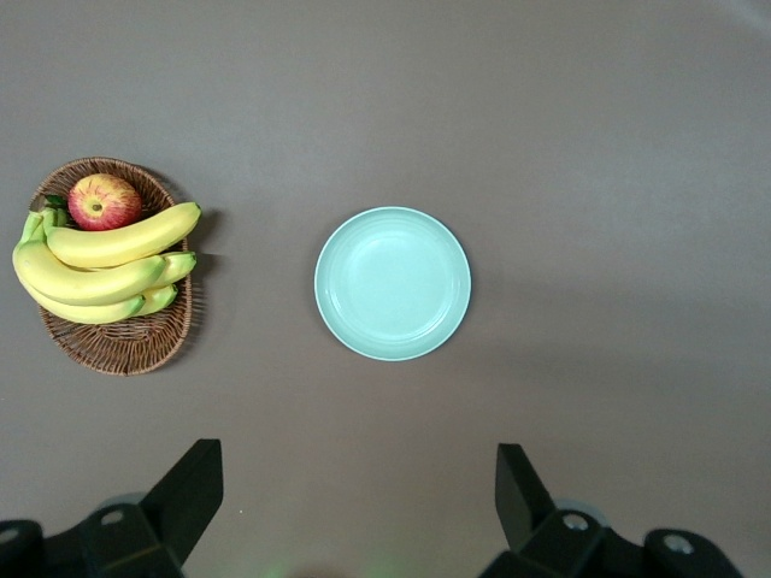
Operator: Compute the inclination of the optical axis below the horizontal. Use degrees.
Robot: About 81 degrees.
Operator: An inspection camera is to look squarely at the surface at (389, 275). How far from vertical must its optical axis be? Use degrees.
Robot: About 1 degree.
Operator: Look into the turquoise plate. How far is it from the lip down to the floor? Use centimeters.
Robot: About 1.6 cm.
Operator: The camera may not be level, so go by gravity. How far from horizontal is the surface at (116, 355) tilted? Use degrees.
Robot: About 41 degrees.
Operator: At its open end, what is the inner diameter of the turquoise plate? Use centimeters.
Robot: About 18.5 cm.
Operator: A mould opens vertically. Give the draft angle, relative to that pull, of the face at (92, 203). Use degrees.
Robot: About 79 degrees.
